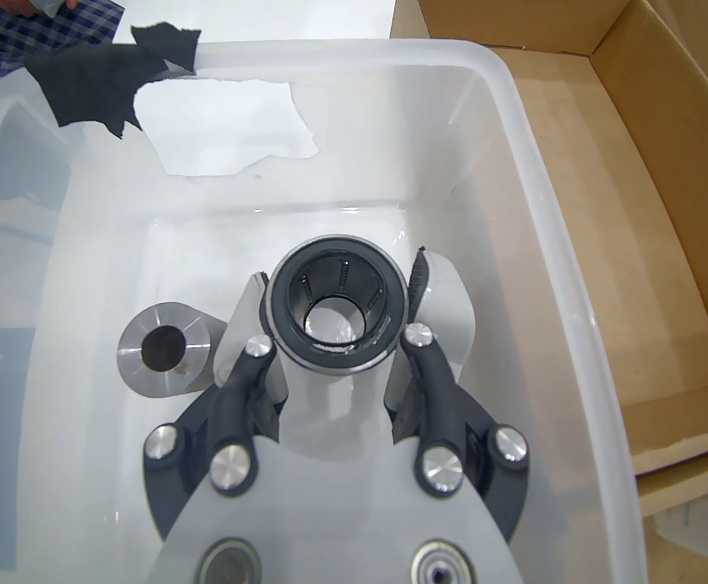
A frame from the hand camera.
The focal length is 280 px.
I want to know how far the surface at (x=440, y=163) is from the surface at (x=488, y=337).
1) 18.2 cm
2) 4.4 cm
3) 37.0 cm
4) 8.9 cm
4)
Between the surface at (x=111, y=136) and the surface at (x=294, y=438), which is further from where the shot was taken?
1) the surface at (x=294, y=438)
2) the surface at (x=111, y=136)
1)
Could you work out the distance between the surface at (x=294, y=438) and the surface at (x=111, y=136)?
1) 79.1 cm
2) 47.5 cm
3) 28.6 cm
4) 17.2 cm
4)
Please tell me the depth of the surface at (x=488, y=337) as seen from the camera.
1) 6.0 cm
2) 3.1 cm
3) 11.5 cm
3)
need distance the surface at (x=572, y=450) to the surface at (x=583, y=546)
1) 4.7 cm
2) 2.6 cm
2)
